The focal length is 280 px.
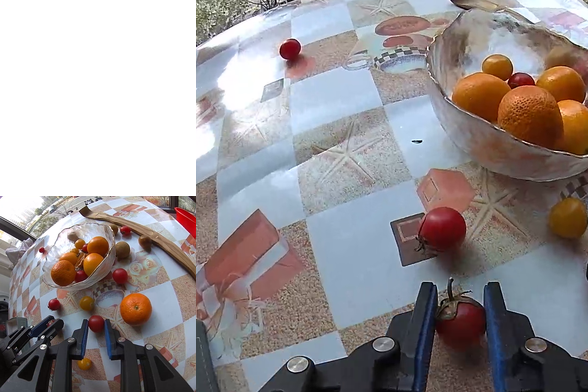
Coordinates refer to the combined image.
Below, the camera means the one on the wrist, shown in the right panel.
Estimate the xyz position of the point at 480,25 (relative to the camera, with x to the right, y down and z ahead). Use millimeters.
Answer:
(53, -120, 164)

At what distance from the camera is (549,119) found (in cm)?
10.5

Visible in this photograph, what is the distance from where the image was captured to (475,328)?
10.1cm

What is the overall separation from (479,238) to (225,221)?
0.525 feet

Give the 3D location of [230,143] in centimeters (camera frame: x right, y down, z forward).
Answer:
(-13.0, -4.2, 19.5)

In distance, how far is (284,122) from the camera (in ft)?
0.64

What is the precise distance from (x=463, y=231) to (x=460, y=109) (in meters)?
0.06

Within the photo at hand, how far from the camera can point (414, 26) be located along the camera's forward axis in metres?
0.24

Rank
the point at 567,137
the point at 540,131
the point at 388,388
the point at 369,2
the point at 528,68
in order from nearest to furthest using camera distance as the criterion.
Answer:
1. the point at 388,388
2. the point at 540,131
3. the point at 567,137
4. the point at 528,68
5. the point at 369,2

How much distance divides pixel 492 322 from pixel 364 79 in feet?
0.62

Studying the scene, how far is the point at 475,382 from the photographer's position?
0.11 m

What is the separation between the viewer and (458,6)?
258mm

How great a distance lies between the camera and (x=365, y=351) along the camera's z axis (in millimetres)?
75

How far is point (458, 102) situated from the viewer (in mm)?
151

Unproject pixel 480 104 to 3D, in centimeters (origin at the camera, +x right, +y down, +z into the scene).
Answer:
(4.6, -5.1, 14.5)

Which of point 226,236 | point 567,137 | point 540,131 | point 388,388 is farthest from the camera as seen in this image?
point 226,236

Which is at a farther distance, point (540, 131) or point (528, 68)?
point (528, 68)

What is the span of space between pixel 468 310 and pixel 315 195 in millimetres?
107

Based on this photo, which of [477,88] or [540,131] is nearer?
[540,131]

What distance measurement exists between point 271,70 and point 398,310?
0.23 metres

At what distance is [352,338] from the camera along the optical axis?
0.413ft

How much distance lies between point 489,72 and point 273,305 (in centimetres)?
19.7

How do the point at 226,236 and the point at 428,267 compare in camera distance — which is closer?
the point at 428,267
